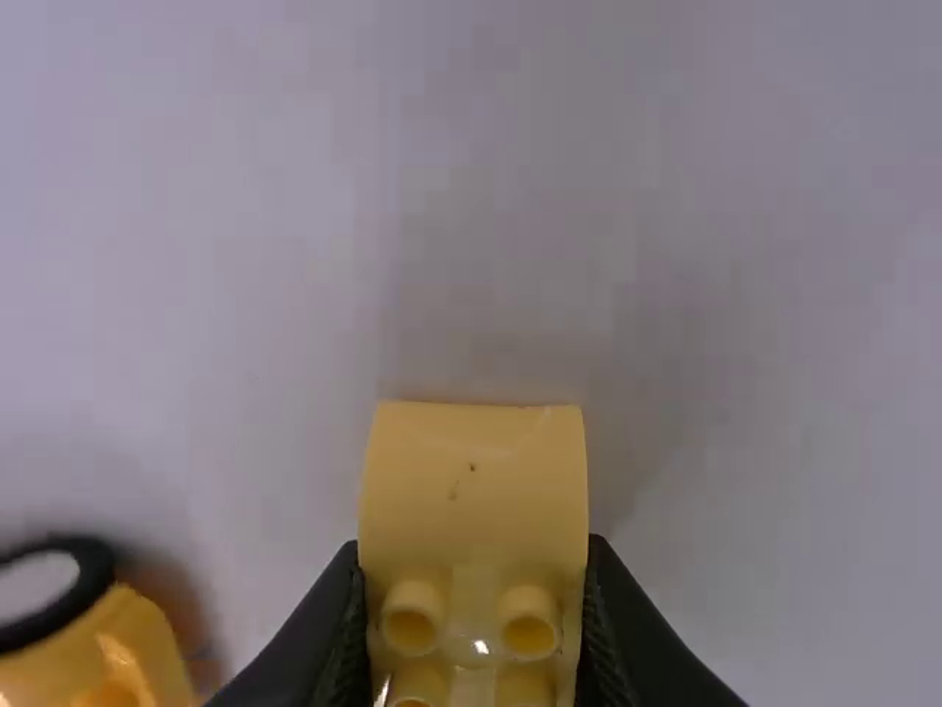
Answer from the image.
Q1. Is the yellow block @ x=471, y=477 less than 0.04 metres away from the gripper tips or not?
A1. yes

